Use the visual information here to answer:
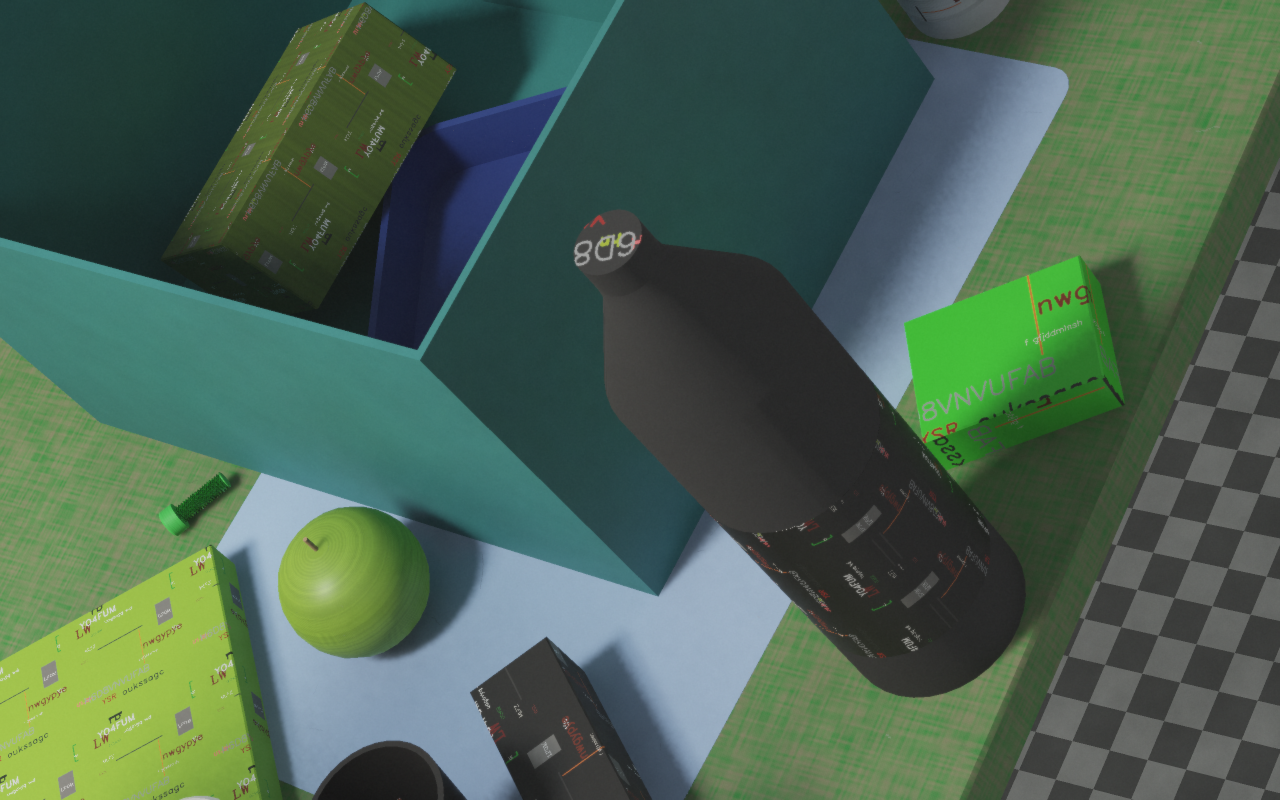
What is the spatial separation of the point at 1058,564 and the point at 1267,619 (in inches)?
41.40

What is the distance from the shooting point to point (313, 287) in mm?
1825

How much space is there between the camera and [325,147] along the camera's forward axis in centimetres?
183.2

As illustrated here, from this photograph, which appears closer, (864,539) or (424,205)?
(864,539)

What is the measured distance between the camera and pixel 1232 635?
102.60 inches

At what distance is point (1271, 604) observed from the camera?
2604 mm

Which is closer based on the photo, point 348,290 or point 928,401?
point 928,401

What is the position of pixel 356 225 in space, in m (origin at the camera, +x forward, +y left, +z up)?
(1.837, 0.146, 0.090)

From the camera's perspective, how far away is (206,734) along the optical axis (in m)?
1.748

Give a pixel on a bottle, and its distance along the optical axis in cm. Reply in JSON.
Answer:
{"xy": [800, 459], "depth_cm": 143.7}

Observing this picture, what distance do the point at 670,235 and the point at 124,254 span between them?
0.405 m

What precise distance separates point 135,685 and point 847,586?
447 mm

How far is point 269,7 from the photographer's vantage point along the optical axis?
1.963m

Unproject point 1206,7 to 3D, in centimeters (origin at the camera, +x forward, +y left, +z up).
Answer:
(171.1, -27.2, 18.8)

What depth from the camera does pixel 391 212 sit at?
1.852m

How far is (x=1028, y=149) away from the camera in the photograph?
1719 millimetres

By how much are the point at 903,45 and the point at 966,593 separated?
12.92 inches

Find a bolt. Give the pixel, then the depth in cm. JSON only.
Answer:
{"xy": [192, 505], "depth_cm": 185.5}

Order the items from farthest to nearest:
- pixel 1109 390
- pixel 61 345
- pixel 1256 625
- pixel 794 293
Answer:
1. pixel 1256 625
2. pixel 61 345
3. pixel 1109 390
4. pixel 794 293
